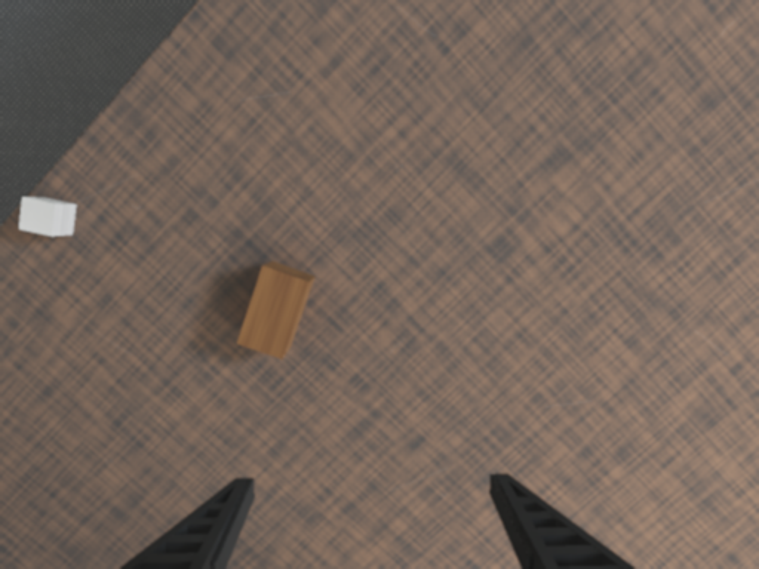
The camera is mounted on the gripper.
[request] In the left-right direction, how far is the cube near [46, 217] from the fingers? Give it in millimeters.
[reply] Left: 236 millimeters.
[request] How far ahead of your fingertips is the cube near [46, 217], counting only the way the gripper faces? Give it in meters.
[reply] 0.230 meters.
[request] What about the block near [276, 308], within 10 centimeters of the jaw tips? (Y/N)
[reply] N.
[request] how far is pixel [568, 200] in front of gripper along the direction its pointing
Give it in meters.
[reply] 0.247 meters.
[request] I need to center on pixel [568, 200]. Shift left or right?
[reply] Right.
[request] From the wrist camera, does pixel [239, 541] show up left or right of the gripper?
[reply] Left.
